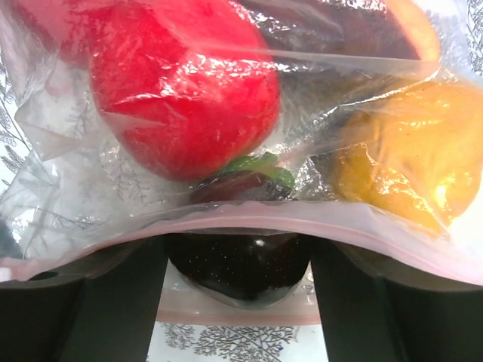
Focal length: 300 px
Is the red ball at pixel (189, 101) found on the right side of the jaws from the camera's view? Nope
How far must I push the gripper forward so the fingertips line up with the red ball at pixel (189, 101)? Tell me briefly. Approx. 0.4 inches.
